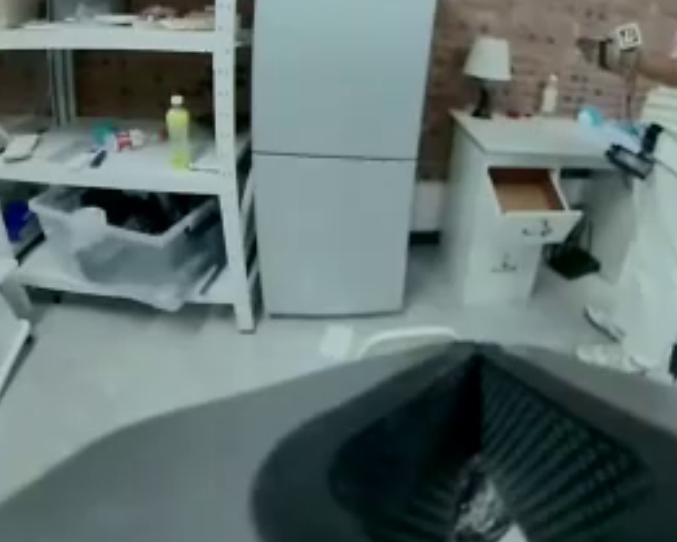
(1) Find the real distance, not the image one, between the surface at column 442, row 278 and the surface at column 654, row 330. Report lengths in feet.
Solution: ~3.2 ft
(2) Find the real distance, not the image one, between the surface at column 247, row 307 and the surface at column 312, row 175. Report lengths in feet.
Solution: ~1.8 ft
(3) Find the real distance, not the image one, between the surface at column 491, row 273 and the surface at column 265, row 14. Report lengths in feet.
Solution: ~4.3 ft
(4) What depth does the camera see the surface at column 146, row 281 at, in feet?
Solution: ~4.6 ft
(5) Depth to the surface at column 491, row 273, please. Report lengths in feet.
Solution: ~5.3 ft
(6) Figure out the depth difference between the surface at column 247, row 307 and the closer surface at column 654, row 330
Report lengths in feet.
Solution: ~1.4 ft
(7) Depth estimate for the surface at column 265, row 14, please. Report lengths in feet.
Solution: ~3.2 ft
